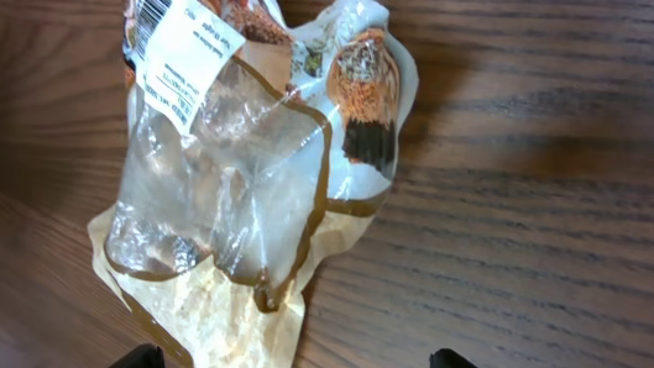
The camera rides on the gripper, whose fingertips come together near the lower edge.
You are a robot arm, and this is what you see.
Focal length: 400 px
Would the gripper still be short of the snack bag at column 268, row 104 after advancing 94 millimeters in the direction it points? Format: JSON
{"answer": false}

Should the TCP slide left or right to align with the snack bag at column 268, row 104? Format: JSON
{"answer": "left"}

